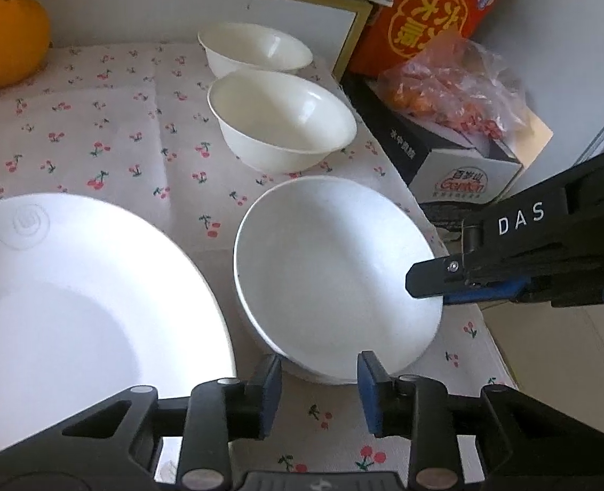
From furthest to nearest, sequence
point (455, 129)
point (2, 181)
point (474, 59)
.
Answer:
point (455, 129), point (474, 59), point (2, 181)

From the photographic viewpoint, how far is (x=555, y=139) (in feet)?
2.04

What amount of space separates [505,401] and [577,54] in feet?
2.47

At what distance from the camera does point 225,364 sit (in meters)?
0.15

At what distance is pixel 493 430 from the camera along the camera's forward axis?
72mm

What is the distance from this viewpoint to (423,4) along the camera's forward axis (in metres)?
0.58

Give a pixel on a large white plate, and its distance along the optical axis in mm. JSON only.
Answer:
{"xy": [55, 323], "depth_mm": 171}

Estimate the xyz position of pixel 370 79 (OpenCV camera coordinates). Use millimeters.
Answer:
(124, -312, 693)

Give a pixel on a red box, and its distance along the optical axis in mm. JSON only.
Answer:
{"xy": [433, 9], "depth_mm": 593}

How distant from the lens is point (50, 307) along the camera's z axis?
0.574ft

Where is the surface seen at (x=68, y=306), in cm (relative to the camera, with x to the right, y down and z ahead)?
(-12.2, 2.9, 17.9)

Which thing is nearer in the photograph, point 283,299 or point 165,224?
point 283,299

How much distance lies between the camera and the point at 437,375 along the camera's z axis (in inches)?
8.94

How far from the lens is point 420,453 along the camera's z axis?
64mm

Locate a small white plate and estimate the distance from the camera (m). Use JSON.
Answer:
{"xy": [322, 271], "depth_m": 0.215}

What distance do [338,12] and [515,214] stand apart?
46.7cm

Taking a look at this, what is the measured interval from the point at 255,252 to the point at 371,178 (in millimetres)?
174

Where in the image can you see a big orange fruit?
(5, 36)

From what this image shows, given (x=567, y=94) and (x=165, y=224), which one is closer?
(x=165, y=224)

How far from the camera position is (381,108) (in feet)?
2.13

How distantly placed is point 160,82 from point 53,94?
10.5cm
